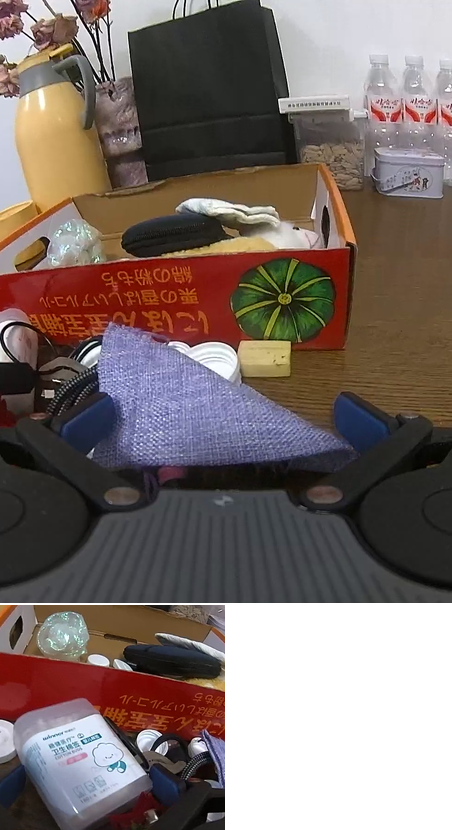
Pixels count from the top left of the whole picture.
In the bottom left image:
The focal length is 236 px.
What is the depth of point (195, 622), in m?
0.360
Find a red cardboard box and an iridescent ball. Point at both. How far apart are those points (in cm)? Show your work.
Red cardboard box: at (150, 698), depth ≈ 18.5 cm
Iridescent ball: at (62, 635), depth ≈ 25.1 cm
Offset in the image plane ≈ 10.8 cm
Depth offset = 25.1 - 18.5 = 6.6 cm
Distance = √(offset in the image plane² + depth offset²) = √(10.8² + 6.6²) = 12.7 cm
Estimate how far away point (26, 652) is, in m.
0.295
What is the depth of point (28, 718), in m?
0.152
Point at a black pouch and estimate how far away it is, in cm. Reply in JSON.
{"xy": [172, 661], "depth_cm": 22.4}
